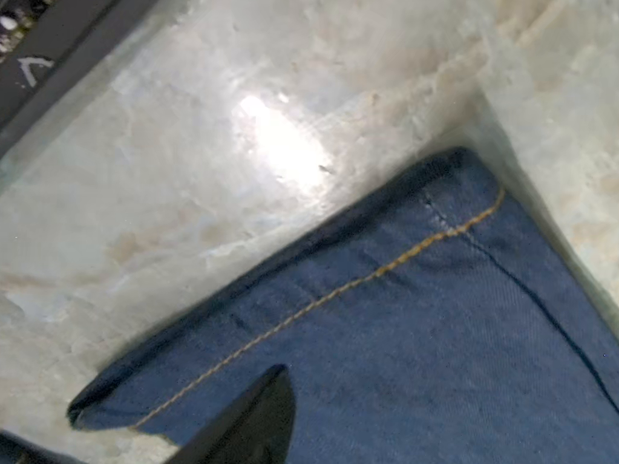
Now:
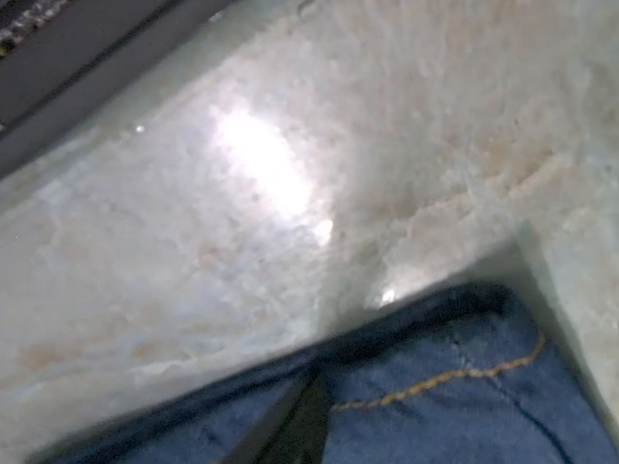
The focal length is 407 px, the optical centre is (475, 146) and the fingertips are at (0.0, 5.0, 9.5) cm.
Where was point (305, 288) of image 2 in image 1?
[346, 155]
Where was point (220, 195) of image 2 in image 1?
[265, 69]
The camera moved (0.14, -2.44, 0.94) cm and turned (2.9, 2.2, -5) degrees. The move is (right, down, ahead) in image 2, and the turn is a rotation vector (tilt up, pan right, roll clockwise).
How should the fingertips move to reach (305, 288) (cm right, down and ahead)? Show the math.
Match in image 1: (346, 155)
Lens distortion: small
With the camera's turn undone = (346, 155) rotated by (-2.9, -2.2, 5) degrees = (327, 164)
Disparity in y = 164 - 288 = -124 px
Pixels from centre = 164 - 146 = 18 px
Depth = (focal length · move down - pixels from centre · move ahead) / disparity = (407 · (-2.44) - 18 · 0.94) / (-124) = (-993.08 - 16.92) / (-124) = -1010 / (-124) = 8.1 cm
Right of the camera ≈ -3.4 cm
Down from the camera ≈ 2.6 cm
From the fingertips = (right, down, depth) - fingertips = (-3.4, 2.6, 8.1) - (0.0, 5.0, 9.5) = (-3.4, -2.4, -1.4) cm
Between the fingers? no
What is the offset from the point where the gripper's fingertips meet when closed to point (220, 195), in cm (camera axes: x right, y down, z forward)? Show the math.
Match in image 1: (265, 69)
Lens distortion: small
With the camera's turn undone = (265, 69) rotated by (-2.9, -2.2, 5) degrees = (254, 70)
Disparity in y = 70 - 195 = -125 px
Pixels from centre = 70 - 146 = -76 px
Depth = (focal length · move down - pixels from centre · move ahead) / disparity = (407 · (-2.44) - (-76) · 0.94) / (-125) = (-993.08 - (-71.44)) / (-125) = -921.64 / (-125) = 7.4 cm
Right of the camera = (x - centre x) · depth / focal length = (220 - 475) · 7.4 / 407 = -4.6 cm
Down from the camera = (y - centre y) · depth / focal length = (195 - 146) · 7.4 / 407 = 0.9 cm
From the fingertips = (right, down, depth) - fingertips = (-4.6, 0.9, 7.4) - (0.0, 5.0, 9.5) = (-4.6, -4.1, -2.1) cm
Between the fingers? no
